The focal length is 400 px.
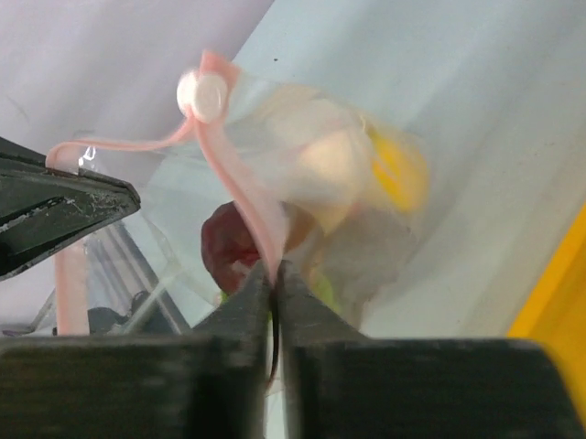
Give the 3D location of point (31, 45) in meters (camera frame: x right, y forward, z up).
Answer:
(-0.349, 0.505, 0.232)

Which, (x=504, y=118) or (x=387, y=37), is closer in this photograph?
(x=504, y=118)

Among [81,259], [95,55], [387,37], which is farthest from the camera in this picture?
[95,55]

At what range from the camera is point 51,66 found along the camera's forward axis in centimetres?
53.4

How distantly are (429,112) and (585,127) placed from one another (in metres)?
0.143

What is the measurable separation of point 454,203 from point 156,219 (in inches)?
17.88

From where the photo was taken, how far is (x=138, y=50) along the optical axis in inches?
23.47

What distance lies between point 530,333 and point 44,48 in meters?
0.641

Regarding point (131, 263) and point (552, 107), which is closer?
point (552, 107)

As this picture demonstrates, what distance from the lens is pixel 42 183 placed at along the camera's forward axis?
0.183 m

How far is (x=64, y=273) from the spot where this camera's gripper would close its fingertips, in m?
0.126

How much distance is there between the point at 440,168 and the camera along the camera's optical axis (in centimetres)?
41.8

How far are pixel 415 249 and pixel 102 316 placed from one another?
36.2 centimetres

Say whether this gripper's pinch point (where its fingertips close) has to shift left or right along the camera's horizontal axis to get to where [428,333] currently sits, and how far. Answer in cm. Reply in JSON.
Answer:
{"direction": "right", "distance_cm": 13.5}

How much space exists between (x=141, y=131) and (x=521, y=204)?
1.904ft

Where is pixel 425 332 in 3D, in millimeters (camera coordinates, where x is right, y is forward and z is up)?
(125, 379, -108)

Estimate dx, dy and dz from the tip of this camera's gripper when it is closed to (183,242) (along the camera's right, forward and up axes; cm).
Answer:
(-15.8, 43.8, -1.7)

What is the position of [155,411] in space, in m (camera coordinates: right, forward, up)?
(-0.011, 0.030, -0.015)

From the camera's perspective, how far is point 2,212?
0.183m

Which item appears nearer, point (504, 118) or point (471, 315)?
point (471, 315)

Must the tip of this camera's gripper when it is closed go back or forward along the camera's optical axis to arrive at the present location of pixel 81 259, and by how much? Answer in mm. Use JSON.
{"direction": "forward", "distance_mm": 62}

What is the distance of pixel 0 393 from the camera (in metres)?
0.031

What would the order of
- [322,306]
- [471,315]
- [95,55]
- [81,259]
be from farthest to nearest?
[95,55]
[471,315]
[81,259]
[322,306]

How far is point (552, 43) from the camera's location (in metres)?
0.398

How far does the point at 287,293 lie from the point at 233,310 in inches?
0.71

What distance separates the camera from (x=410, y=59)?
476 mm

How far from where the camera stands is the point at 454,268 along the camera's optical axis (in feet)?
1.255
